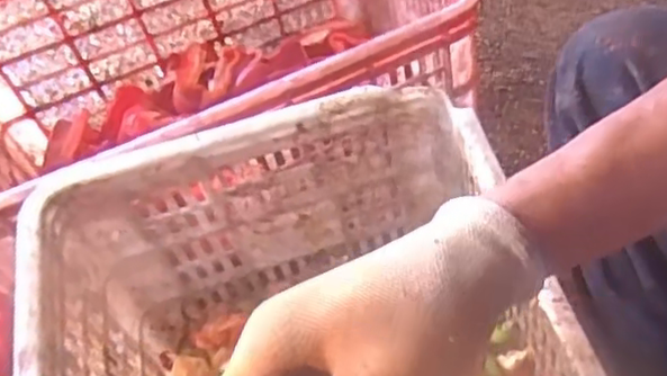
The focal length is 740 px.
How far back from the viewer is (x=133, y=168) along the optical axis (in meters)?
0.612

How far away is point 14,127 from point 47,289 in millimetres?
415

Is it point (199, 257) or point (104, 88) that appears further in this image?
point (104, 88)

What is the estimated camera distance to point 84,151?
35.38 inches

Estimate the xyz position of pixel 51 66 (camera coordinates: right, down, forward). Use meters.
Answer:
(-0.308, -0.137, 0.886)

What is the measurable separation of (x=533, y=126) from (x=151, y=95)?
1.584 ft

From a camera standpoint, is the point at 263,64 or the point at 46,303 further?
the point at 263,64

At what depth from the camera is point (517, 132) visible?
94.7 cm

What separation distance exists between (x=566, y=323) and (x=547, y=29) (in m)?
0.622

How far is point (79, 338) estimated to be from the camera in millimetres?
596

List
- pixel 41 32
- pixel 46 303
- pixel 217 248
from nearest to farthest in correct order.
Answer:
pixel 46 303, pixel 217 248, pixel 41 32

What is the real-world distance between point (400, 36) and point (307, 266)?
26.5cm

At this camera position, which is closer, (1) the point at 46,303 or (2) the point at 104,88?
(1) the point at 46,303

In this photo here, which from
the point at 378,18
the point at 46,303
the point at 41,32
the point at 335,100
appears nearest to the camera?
the point at 46,303

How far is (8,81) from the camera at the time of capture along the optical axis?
2.898 ft

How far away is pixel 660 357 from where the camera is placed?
1.483 feet

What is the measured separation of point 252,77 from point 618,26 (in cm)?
50.6

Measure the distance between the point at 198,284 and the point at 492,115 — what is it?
16.21 inches

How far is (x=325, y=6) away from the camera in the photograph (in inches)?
37.30

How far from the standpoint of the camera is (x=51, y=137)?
0.934 meters

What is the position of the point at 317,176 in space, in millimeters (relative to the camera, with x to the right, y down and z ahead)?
(-12, -11, 689)

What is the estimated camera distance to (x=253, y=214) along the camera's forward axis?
2.303 ft

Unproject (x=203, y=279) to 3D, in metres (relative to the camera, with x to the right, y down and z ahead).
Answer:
(-0.120, 0.087, 0.740)
